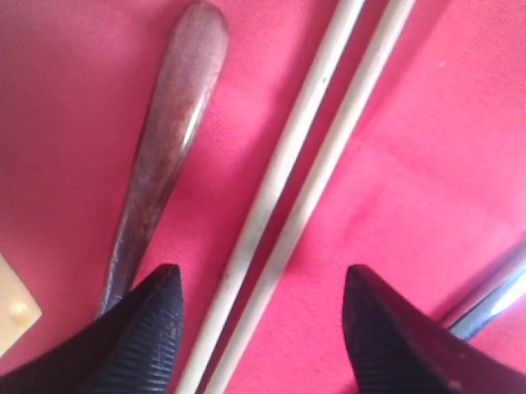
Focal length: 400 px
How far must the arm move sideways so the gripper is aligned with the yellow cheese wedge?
78 mm left, more or less.
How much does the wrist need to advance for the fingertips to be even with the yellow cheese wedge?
About 7 mm along the axis.
